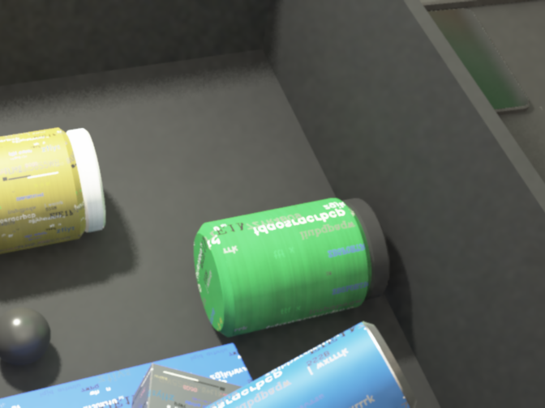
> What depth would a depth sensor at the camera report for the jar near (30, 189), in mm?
approx. 629 mm
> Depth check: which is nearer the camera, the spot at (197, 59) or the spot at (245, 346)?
the spot at (245, 346)
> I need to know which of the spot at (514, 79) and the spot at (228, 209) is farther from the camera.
the spot at (514, 79)
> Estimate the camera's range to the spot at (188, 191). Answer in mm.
approx. 745 mm
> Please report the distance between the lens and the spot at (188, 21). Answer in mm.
approx. 810 mm
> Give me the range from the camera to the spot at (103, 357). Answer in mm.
approx. 638 mm
